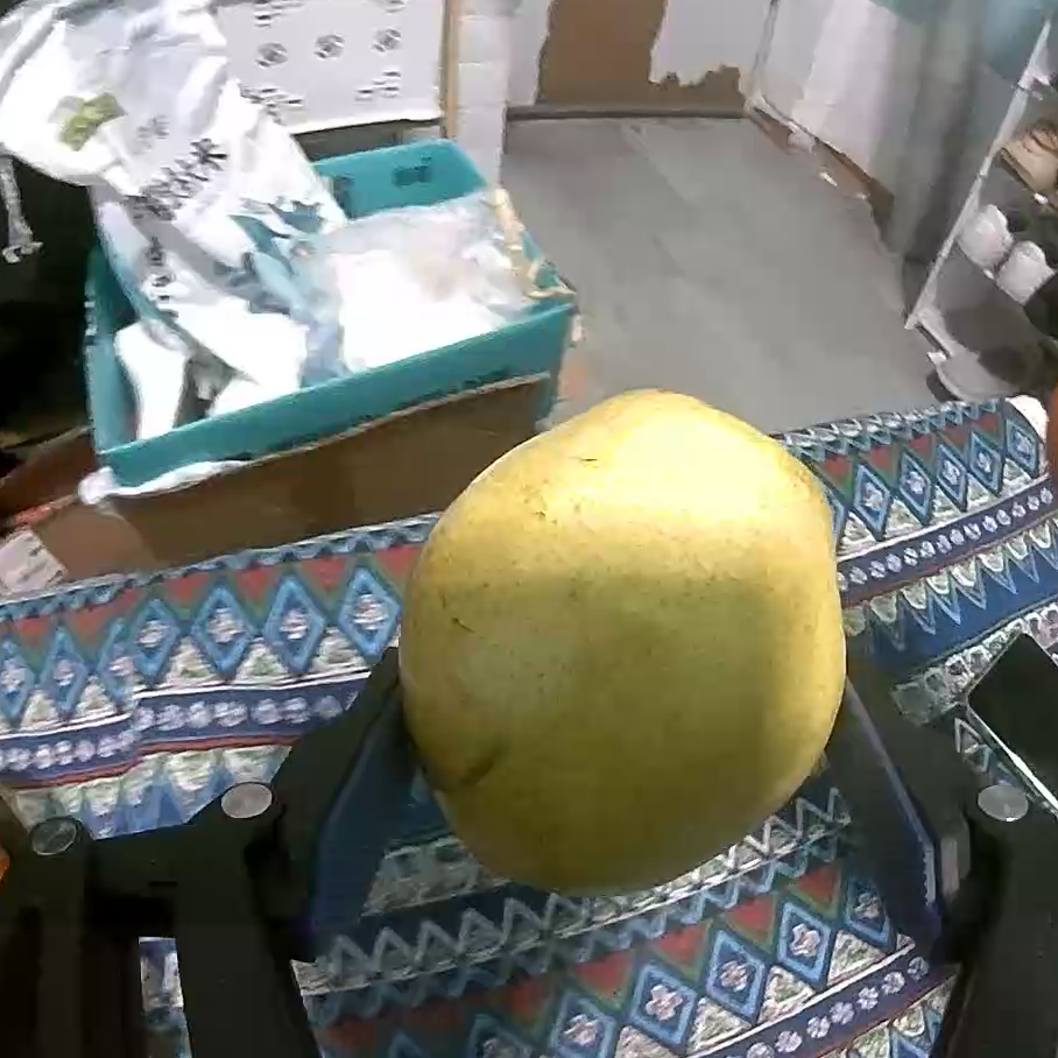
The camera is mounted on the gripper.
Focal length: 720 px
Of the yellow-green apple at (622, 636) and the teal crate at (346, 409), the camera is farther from the teal crate.
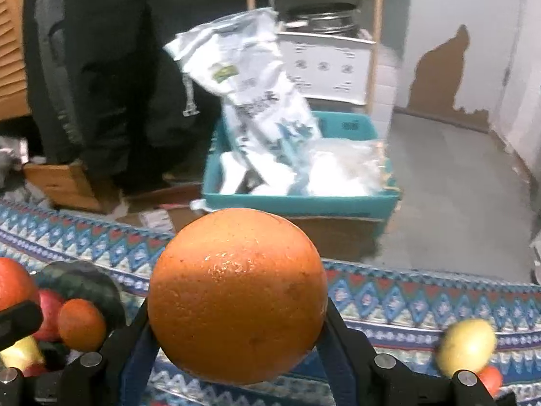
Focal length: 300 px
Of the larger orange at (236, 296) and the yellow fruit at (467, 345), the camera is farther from the yellow fruit.
